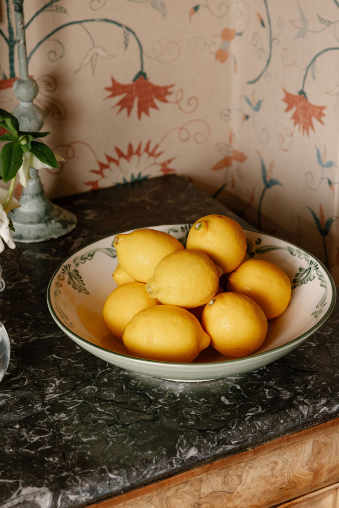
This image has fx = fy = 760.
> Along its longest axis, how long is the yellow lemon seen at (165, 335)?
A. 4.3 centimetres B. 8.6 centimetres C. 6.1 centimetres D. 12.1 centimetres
B
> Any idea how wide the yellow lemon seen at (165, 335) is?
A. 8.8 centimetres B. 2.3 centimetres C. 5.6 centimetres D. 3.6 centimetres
C
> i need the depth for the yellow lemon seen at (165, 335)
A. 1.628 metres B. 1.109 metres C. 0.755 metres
C
